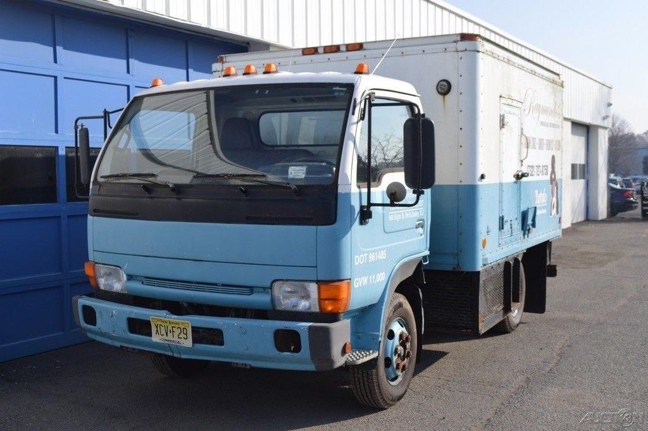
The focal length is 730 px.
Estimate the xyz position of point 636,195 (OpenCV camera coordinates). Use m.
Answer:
(18.30, -1.18, 42.44)

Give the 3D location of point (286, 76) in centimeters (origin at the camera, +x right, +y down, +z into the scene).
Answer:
(-26, -98, 510)

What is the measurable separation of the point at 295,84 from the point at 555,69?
18557 mm

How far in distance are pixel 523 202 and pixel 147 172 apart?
4.09 meters

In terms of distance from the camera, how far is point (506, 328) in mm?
7895

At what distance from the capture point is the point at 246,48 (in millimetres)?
9742

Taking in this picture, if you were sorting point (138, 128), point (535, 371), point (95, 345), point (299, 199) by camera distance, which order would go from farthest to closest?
point (95, 345), point (535, 371), point (138, 128), point (299, 199)

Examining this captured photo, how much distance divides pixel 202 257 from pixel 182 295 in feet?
1.02

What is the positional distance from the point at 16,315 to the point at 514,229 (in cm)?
496

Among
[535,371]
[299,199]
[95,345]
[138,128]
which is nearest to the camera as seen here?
[299,199]

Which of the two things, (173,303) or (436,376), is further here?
(436,376)

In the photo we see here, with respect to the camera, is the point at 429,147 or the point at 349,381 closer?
the point at 429,147

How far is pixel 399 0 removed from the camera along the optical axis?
12.9 metres

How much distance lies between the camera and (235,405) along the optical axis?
5559mm

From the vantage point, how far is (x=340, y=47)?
645 cm

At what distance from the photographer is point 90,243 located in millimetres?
5277

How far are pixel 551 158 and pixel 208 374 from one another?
15.8ft

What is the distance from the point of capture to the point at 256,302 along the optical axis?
460 centimetres

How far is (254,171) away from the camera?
4758 millimetres

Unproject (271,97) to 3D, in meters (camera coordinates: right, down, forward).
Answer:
(-0.37, -0.83, 5.12)

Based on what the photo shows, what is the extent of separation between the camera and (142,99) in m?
5.58

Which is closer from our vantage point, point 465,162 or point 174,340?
point 174,340

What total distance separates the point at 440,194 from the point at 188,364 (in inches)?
103
